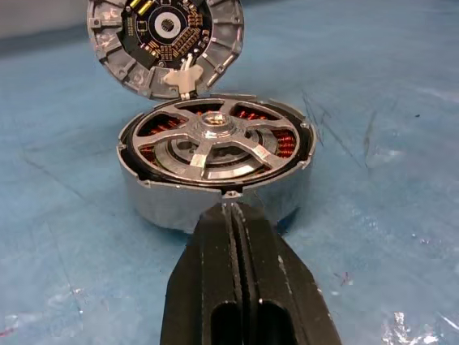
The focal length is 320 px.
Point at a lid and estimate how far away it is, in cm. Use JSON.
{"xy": [165, 30], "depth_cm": 19.6}
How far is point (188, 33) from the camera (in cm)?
19.8
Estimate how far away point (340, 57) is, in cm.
34.0
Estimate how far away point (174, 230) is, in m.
0.15
